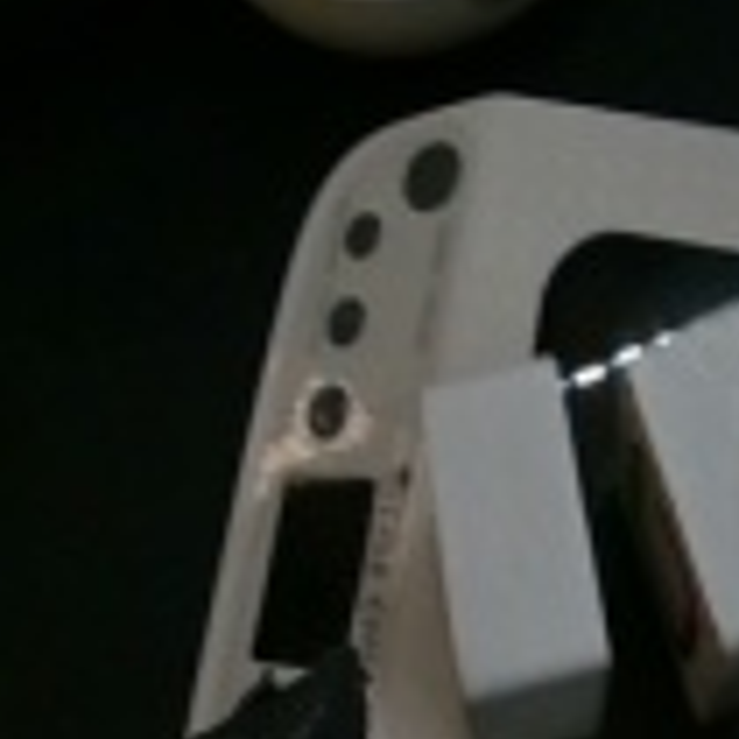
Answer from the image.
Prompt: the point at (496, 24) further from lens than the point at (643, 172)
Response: Yes

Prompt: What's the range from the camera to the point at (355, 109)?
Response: 26.9 centimetres or so.

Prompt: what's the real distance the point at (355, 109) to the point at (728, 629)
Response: 14.9 centimetres or so.

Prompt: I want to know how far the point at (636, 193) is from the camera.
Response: 21.4 centimetres.

